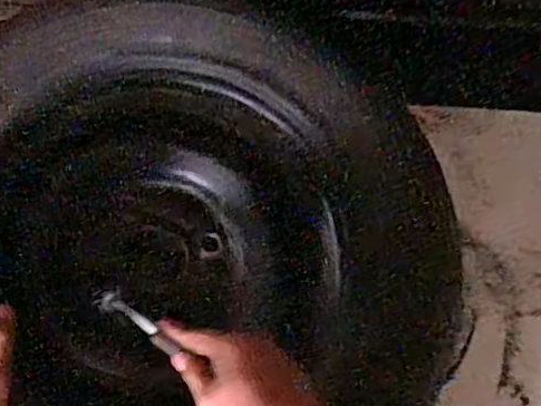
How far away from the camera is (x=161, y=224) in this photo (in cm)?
60.5

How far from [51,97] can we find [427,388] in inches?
19.00

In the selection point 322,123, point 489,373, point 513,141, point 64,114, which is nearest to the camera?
point 64,114

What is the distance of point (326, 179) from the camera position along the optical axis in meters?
0.64

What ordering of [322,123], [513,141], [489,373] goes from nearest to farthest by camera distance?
[322,123], [489,373], [513,141]

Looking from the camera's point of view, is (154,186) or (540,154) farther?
(540,154)

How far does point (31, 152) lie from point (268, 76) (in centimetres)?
23.2

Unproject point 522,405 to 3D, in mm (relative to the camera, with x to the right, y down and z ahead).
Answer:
(266, 224, 730)

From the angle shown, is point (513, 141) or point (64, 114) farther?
point (513, 141)

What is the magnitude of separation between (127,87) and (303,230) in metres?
0.22

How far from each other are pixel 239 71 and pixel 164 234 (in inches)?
6.57

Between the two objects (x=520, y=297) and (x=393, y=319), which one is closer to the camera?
(x=393, y=319)

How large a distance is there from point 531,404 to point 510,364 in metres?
0.05

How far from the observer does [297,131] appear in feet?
2.06

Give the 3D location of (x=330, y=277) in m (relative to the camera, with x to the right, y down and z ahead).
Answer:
(0.054, 0.075, 0.635)

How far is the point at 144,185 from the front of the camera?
60.5 cm

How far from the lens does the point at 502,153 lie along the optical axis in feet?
2.65

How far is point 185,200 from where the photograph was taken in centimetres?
61.3

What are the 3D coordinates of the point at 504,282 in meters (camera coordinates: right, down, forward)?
(0.251, 0.095, 0.769)

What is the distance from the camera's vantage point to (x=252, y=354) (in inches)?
23.68

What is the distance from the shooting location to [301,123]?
0.63 m

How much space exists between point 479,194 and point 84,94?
452 mm

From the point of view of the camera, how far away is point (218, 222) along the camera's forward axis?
2.020 ft
